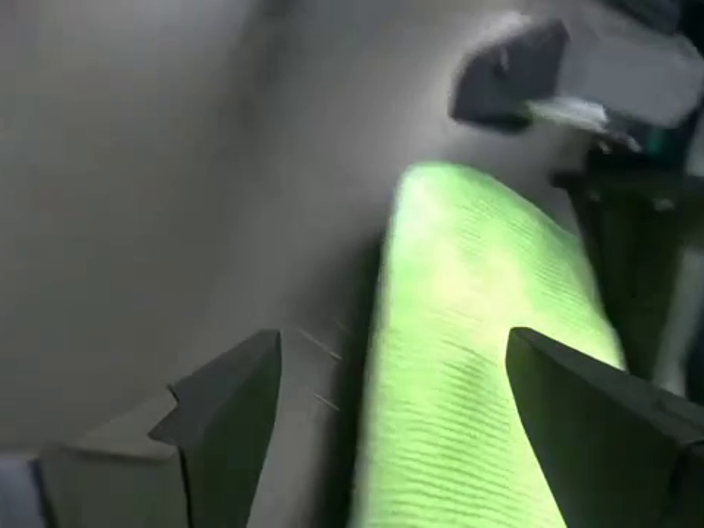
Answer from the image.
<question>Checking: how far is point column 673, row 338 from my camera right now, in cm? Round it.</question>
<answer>14 centimeters</answer>
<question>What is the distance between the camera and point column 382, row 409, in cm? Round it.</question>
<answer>12 centimeters</answer>
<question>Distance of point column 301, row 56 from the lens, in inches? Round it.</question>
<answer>8 inches</answer>
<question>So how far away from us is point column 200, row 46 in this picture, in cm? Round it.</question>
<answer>18 centimeters</answer>
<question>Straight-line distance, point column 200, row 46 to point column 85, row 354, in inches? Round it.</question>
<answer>5 inches</answer>
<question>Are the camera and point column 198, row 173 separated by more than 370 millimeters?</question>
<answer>No</answer>
